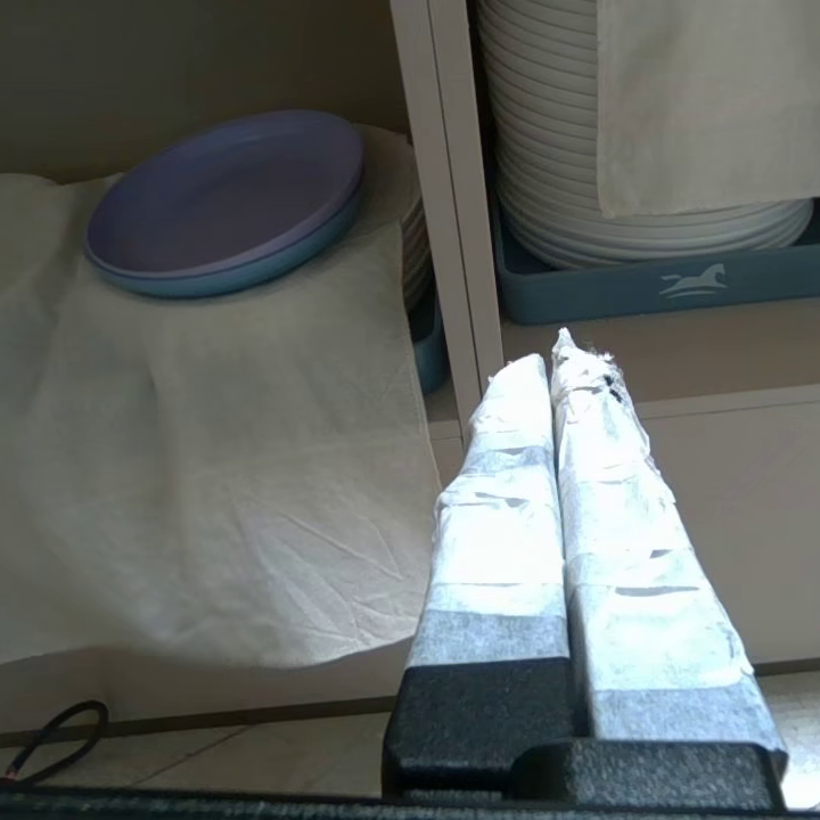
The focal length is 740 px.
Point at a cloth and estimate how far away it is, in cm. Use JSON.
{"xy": [777, 98], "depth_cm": 41.5}
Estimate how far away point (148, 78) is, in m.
0.614
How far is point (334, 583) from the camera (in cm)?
49.6
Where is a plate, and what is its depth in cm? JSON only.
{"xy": [240, 191], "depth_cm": 51.9}
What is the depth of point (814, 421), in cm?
45.9
